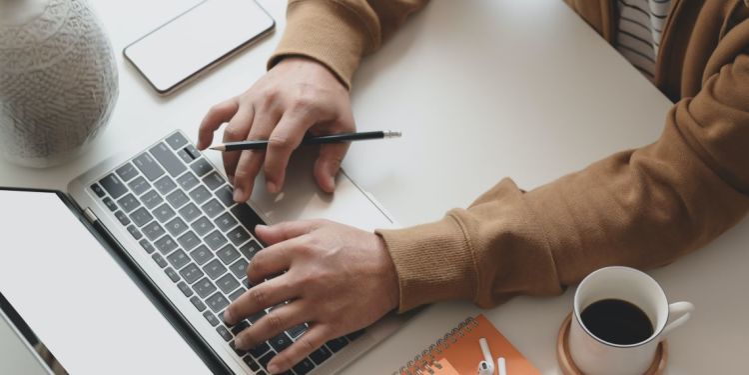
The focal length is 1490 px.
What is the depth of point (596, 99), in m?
1.44
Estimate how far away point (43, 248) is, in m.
1.21
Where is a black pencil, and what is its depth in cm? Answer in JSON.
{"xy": [309, 140], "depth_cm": 140.8}
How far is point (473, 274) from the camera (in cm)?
131.2
